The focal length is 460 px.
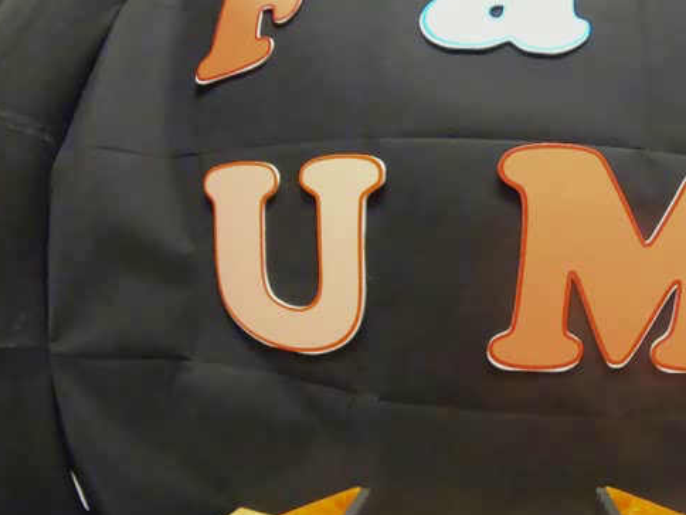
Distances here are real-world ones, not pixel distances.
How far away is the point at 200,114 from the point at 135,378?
515 mm

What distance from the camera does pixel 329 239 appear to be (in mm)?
639

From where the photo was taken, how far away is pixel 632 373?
0.487 metres

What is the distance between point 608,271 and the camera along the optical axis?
0.495 m

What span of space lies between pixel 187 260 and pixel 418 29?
550 millimetres

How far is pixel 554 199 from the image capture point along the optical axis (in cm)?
52.1

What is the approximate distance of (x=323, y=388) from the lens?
658mm

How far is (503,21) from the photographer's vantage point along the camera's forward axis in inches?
21.69

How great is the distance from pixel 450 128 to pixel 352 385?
431 mm

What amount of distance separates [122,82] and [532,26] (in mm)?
696

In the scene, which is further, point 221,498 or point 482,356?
point 221,498

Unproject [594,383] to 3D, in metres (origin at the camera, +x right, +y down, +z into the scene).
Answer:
(0.325, 0.193, 0.508)

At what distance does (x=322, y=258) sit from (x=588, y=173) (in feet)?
1.263

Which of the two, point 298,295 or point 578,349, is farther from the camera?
point 298,295

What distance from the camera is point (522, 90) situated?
1.775ft

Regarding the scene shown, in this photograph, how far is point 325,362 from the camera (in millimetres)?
649

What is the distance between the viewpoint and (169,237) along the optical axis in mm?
732

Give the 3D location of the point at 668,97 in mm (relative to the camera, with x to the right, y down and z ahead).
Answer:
(416, -261, 458)

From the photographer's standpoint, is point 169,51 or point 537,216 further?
point 169,51

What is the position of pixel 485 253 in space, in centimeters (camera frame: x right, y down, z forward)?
(18.2, -0.7, 55.9)

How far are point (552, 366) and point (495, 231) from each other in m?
0.216
